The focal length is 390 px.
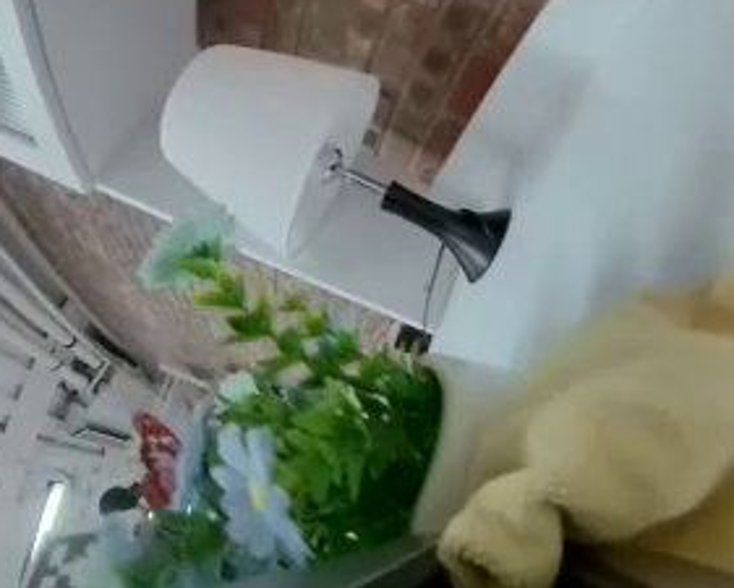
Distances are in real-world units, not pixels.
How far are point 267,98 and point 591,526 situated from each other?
1.310ft

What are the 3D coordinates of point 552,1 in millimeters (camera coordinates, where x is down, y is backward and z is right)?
(-317, -341, 170)

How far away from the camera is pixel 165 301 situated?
6.078 ft

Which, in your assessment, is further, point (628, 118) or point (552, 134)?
point (552, 134)

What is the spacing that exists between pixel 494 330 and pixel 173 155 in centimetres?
36.4

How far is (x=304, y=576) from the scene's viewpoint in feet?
0.241

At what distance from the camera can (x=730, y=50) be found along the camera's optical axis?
0.149m

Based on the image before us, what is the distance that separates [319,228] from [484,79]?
0.312m

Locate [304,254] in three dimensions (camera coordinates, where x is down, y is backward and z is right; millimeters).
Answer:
(-50, -532, -81)

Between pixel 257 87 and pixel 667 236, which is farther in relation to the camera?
pixel 257 87

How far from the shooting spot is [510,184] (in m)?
0.476

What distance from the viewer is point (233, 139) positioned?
0.372m

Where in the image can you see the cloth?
(719, 429)

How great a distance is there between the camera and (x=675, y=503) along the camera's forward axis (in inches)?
2.75

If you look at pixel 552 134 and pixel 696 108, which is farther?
pixel 552 134

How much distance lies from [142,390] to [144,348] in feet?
3.025

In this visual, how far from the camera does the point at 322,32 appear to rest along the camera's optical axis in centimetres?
56.6

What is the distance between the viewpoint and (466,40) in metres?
0.490
